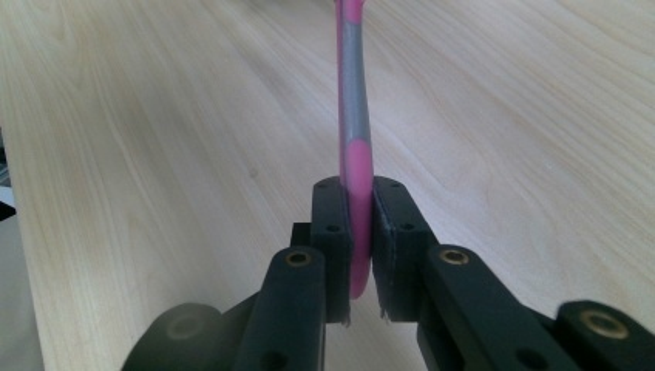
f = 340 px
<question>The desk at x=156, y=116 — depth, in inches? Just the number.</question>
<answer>9.3</answer>
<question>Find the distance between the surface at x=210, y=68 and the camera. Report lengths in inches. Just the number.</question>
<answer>9.7</answer>
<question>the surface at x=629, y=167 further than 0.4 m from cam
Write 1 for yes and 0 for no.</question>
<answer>0</answer>
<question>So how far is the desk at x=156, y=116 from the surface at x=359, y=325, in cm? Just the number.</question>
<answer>19.5</answer>
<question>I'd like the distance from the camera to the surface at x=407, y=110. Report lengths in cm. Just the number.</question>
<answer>20.0</answer>
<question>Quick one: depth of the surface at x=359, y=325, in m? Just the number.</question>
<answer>0.160</answer>
